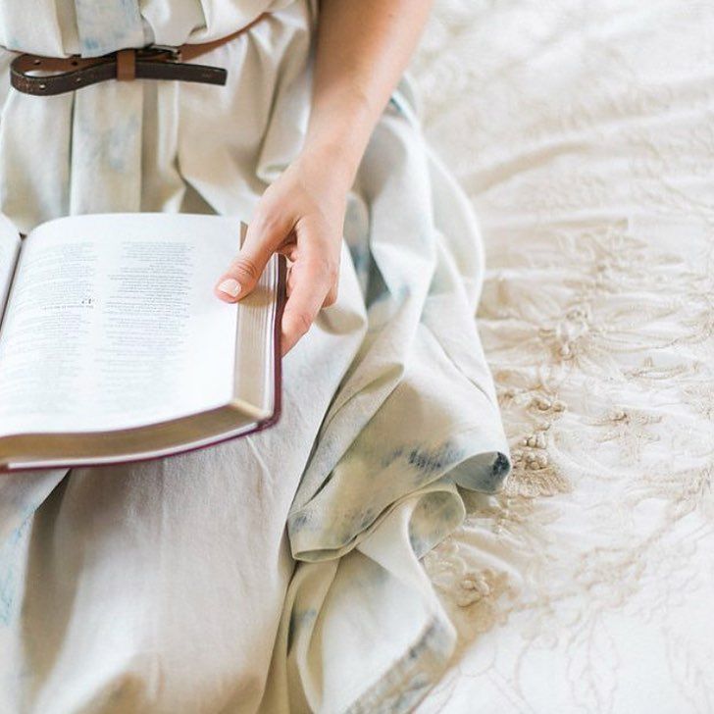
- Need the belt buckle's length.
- 4 cm.
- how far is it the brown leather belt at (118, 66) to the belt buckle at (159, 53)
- 4 cm.
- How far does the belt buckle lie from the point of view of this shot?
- 141 cm.
